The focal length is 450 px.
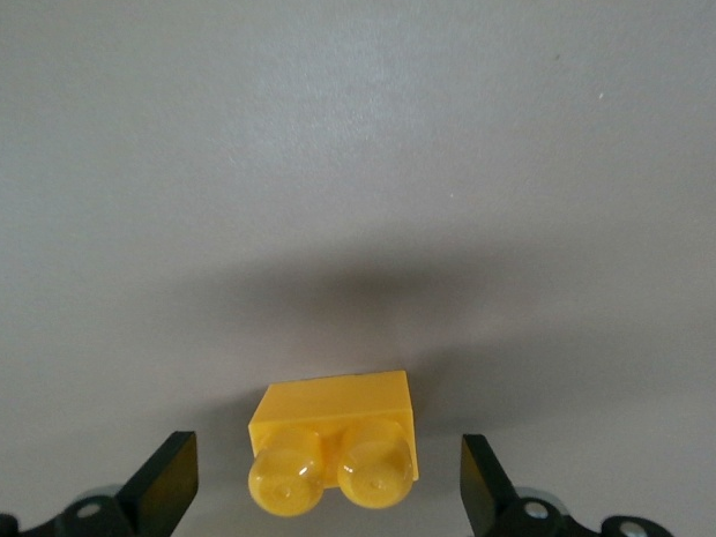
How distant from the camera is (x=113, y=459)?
21.1 cm

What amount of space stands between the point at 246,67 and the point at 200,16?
2.5cm

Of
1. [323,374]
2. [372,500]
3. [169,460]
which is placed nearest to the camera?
[169,460]

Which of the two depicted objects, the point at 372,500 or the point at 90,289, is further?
the point at 90,289

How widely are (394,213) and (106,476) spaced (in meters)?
0.18

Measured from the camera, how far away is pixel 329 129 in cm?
18.0

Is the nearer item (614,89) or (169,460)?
(169,460)

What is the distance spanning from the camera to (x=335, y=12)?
0.17 meters

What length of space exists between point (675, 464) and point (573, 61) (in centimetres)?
18.7

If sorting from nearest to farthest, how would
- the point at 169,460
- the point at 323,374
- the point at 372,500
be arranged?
the point at 169,460 → the point at 372,500 → the point at 323,374

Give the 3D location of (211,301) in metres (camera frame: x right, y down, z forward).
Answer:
(-0.064, 0.015, 0.195)

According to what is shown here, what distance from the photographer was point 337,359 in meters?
0.20

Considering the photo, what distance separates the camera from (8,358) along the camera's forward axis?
202 millimetres

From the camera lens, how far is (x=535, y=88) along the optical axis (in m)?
0.18

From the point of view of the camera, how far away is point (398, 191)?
7.27 inches

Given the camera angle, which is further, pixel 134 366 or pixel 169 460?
pixel 134 366

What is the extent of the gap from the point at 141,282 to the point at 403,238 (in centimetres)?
11.5

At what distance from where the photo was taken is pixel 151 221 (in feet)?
0.62

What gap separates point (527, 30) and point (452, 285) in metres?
0.10

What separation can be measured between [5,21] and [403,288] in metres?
0.19

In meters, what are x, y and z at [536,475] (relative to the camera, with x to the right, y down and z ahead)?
(0.084, 0.098, 0.209)

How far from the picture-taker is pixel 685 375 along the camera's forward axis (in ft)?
0.65

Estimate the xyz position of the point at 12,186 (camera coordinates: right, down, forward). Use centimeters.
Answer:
(-14.5, -3.4, 18.7)
